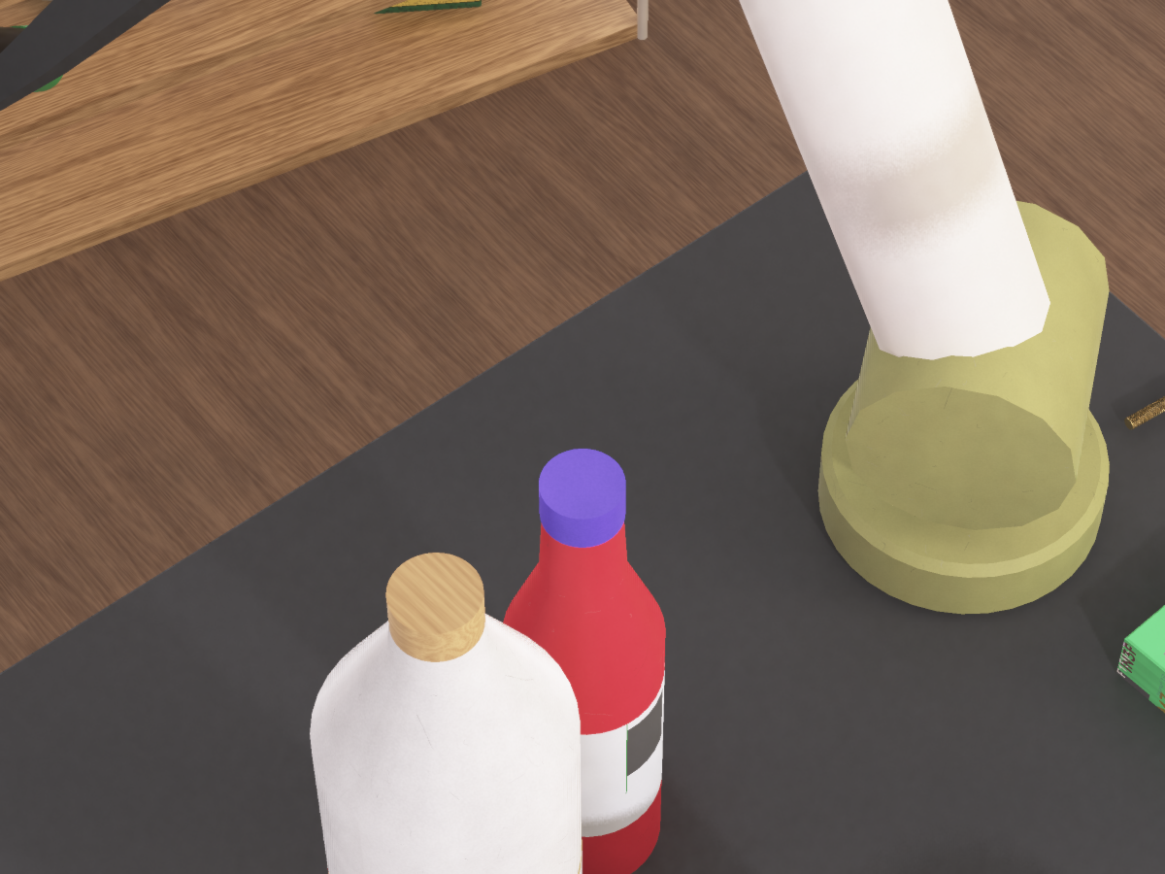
Judging by depth only, is the bottle at (447,740) nearer to the viewer than the spot at pixel (712,353)? yes
How far into the scene is the spot at pixel (360,490), counting from the camera? 1.40 m
How much distance separates the camera from the bolt at (1145,414)? 1.41 m
Depth to the spot at pixel (1046,747), please. 1.33 m
